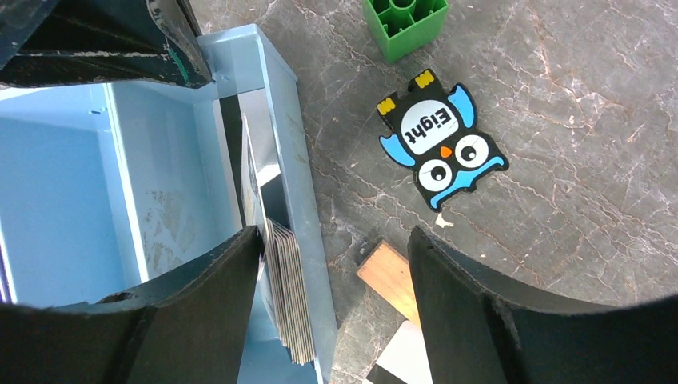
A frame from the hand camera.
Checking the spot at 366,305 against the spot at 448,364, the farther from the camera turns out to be the spot at 366,305.
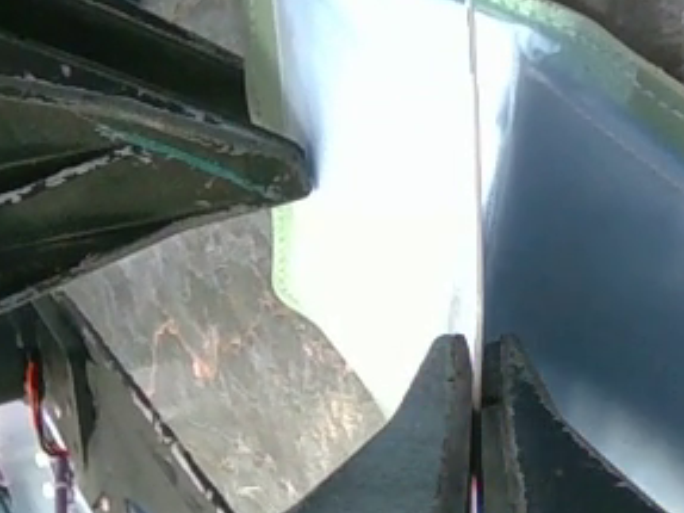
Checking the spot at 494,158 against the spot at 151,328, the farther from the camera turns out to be the spot at 151,328.
